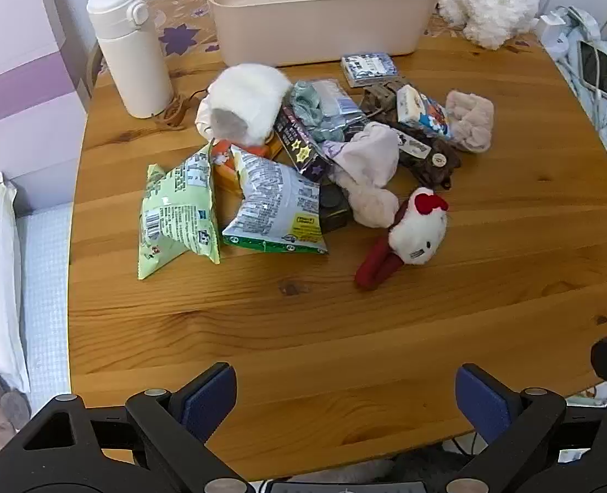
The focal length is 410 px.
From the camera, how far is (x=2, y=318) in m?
0.61

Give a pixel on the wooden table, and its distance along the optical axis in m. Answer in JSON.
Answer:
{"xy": [513, 269], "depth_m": 0.404}

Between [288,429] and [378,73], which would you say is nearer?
[288,429]

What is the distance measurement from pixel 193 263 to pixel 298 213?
0.376 feet

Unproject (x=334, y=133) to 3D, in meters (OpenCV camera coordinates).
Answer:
(0.029, -0.116, 0.407)

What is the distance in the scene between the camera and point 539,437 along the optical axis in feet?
0.22

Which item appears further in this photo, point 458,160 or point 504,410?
point 458,160

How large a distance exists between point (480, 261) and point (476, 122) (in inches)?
6.45

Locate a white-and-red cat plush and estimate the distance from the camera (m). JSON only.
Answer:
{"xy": [412, 236], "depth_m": 0.374}

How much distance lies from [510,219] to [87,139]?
51.2cm

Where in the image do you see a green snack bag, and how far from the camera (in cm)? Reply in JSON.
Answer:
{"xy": [177, 217], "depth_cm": 34.2}

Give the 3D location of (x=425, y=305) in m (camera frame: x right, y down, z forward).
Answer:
(0.119, 0.057, 0.384)

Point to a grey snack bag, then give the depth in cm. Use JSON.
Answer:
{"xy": [273, 206], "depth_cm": 35.4}

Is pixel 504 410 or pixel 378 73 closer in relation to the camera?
pixel 504 410

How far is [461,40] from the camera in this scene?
0.56 meters

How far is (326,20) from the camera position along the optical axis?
0.43m

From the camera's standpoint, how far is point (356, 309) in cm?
38.0

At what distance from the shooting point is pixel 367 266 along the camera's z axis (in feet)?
1.25

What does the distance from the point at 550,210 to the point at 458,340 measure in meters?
0.22

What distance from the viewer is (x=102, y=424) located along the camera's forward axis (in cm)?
8.5

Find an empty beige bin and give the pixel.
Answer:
(317, 0)

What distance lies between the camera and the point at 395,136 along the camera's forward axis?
0.38 metres

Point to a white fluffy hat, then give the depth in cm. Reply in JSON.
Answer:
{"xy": [243, 102], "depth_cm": 37.8}
